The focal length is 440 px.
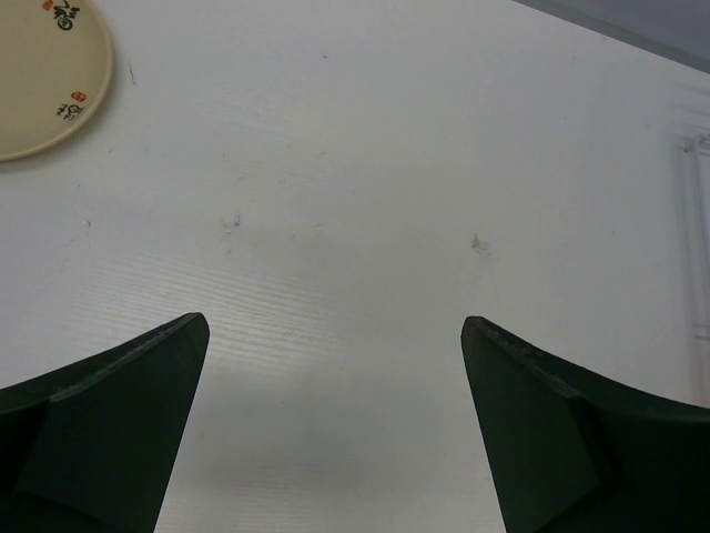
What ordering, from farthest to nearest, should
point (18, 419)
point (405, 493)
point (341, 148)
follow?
1. point (341, 148)
2. point (405, 493)
3. point (18, 419)

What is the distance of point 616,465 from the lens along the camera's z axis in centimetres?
6.4

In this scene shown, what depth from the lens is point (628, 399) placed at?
7.6cm

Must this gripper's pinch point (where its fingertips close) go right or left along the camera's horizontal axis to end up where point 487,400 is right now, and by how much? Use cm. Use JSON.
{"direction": "right", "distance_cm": 4.5}

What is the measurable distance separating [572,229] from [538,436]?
0.34 metres

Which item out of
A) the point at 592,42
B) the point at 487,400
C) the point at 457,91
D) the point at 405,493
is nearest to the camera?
the point at 487,400

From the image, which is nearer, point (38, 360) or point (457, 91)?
point (38, 360)

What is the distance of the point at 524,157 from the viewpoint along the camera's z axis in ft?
1.26

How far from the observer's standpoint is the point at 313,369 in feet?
0.99

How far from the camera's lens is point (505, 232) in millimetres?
363

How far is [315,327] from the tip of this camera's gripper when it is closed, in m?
0.16

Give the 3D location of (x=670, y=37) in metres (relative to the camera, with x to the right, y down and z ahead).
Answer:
(0.356, -0.263, 0.478)

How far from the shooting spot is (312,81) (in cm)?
34.6

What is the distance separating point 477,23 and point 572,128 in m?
0.13

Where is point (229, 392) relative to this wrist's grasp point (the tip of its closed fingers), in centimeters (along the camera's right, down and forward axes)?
(-7.5, 6.2, 13.6)

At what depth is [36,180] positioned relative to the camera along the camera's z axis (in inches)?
11.09

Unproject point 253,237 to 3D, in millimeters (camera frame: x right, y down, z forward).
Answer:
(-69, -26, 310)

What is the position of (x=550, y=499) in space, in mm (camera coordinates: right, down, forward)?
(40, 45, 85)

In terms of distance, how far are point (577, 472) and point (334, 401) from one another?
0.781 feet

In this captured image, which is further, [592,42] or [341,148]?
[592,42]

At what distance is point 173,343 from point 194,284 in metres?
0.18

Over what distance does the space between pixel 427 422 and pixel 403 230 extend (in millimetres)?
145

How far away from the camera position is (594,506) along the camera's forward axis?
71mm

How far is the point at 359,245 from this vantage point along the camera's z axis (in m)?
0.33

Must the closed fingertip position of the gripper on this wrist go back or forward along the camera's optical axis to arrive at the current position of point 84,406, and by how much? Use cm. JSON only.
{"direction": "back", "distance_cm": 6.6}

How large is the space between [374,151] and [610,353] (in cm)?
26.2

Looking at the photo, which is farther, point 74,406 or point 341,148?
point 341,148
